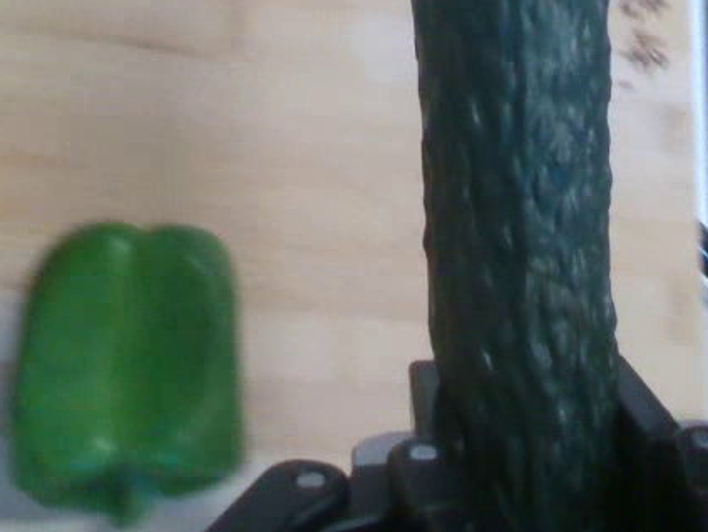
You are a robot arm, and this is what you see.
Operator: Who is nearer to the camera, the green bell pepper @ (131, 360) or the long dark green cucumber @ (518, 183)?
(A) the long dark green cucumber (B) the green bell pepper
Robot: A
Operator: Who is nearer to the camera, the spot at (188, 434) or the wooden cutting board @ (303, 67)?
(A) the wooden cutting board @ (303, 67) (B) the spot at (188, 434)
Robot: B
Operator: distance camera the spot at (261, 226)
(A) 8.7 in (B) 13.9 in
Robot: B
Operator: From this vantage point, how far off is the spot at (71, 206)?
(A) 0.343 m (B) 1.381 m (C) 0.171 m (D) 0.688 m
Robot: A
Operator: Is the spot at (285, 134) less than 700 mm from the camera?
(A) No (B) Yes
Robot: B
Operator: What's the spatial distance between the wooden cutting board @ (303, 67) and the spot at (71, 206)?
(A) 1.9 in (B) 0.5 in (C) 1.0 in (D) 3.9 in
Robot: D
